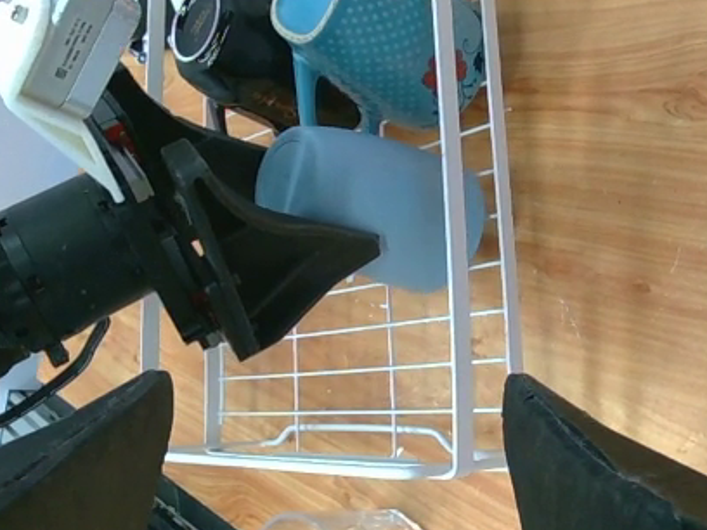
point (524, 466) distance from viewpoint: 0.13 m.
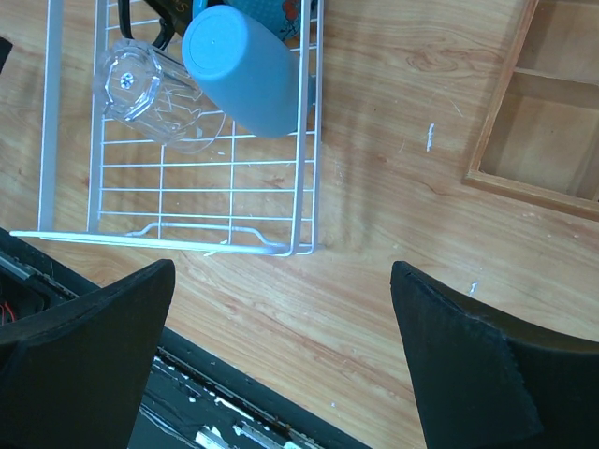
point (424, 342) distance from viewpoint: 0.11 m.
